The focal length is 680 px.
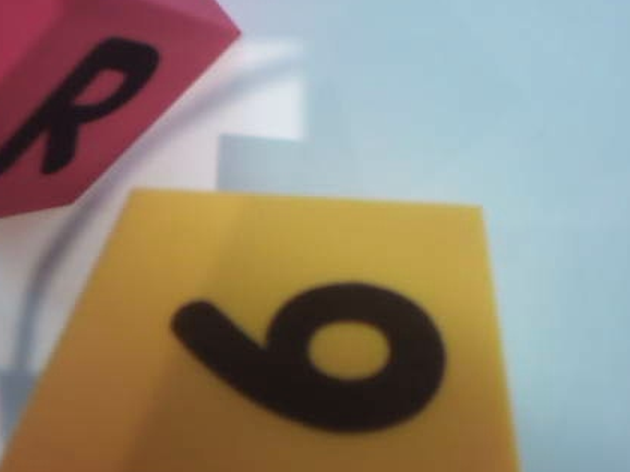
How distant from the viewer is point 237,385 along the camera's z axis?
69mm

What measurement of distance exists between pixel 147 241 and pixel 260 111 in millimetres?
50

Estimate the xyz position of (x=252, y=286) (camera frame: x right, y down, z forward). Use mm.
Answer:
(-7, 6, 79)

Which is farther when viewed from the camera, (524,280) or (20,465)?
(524,280)

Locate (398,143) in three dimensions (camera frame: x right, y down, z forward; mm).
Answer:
(15, -17, 123)

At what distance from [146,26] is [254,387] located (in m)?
0.057

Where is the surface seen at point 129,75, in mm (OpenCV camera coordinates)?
(-28, -25, 108)

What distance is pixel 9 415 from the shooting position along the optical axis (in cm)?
15.4

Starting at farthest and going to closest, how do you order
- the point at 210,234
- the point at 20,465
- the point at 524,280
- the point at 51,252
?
1. the point at 51,252
2. the point at 524,280
3. the point at 210,234
4. the point at 20,465

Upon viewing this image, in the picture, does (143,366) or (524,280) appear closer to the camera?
(143,366)

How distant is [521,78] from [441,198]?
0.024 m

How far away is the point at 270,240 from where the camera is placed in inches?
3.38

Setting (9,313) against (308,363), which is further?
(9,313)

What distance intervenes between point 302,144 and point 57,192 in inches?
1.79

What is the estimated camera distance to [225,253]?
8.4 cm

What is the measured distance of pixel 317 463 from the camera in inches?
2.45

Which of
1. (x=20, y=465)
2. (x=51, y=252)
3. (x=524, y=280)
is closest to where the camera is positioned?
(x=20, y=465)

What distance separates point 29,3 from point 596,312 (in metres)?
0.099

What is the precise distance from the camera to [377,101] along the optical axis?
0.402 feet

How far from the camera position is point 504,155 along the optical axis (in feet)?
0.389

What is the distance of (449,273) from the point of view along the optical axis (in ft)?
0.266

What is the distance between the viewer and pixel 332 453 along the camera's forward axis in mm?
63
